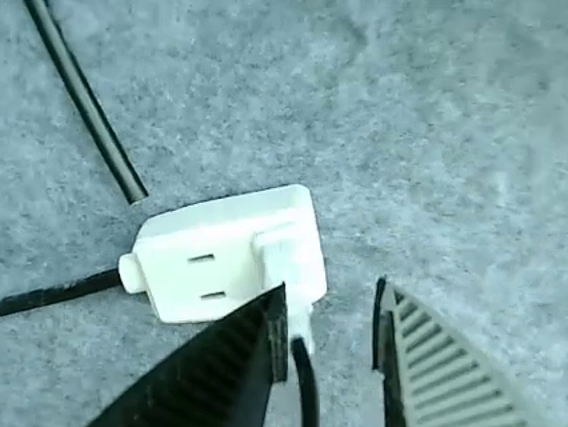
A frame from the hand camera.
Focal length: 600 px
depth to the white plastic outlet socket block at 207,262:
16.1 centimetres
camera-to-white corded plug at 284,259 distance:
14.6 centimetres
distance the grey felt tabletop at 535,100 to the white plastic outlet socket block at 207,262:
9.8 centimetres
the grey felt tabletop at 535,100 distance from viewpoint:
16.0 centimetres
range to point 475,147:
16.6 centimetres
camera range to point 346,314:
18.7 centimetres
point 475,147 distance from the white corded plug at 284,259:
6.4 centimetres
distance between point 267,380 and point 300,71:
8.0 centimetres
